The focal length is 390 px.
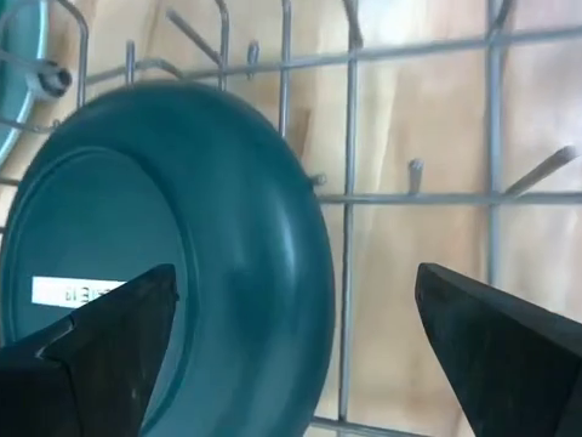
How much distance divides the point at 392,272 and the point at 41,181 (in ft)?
0.564

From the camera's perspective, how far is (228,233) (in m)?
0.133

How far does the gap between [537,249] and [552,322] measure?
12.9 cm

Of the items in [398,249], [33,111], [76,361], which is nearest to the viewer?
[76,361]

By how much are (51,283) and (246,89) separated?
0.499 feet

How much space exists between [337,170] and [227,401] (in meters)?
0.131

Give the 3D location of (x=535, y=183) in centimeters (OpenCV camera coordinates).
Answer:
(11.5, -1.6, 19.1)

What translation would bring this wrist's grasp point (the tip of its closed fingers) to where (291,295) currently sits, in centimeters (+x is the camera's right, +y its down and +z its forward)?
(-0.5, 0.8, 2.2)

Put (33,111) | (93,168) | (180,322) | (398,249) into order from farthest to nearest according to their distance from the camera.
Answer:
(33,111) → (398,249) → (93,168) → (180,322)

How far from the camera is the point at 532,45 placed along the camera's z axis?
0.201 m

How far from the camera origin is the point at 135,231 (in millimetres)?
149

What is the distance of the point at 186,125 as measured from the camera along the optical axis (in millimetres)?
147

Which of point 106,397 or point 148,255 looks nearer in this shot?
point 106,397

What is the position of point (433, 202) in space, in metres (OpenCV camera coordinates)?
(0.071, -0.008, 0.201)

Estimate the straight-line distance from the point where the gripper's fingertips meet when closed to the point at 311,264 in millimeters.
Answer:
28

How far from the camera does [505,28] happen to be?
207mm

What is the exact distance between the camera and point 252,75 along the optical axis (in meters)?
0.242

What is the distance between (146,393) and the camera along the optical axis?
0.285 feet

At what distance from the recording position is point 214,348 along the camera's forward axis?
0.128 metres

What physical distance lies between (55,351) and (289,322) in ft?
0.266

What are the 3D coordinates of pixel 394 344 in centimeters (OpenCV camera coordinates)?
(5.0, 6.1, 19.6)

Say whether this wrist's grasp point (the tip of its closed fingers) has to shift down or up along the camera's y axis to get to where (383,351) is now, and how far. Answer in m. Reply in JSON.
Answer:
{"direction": "down", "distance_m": 0.047}

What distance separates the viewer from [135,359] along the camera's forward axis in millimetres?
81

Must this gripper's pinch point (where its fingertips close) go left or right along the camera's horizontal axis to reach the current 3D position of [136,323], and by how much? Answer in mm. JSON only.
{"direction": "left", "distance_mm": 37}

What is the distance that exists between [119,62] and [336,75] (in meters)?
0.158

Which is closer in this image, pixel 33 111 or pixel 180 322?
pixel 180 322

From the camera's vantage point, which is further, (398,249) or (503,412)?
(398,249)
